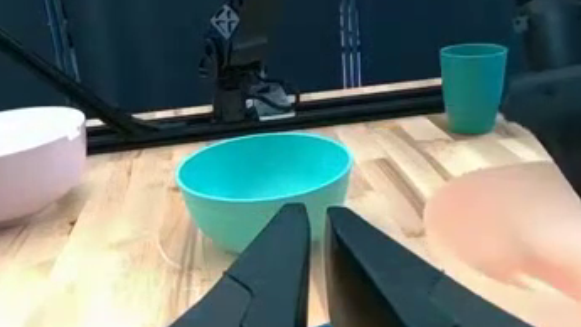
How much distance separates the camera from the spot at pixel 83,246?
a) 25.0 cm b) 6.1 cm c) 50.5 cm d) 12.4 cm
c

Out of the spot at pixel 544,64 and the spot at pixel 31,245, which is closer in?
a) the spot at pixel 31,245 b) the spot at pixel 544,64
b

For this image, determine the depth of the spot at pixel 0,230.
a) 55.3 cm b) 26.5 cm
a

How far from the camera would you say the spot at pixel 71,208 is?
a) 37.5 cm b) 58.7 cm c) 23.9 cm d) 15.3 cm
b

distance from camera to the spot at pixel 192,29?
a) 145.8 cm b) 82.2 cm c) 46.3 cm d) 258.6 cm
a

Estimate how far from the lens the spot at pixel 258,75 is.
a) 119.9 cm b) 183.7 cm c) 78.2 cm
c

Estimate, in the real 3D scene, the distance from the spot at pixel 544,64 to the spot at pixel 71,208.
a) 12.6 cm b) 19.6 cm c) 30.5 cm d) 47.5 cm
d

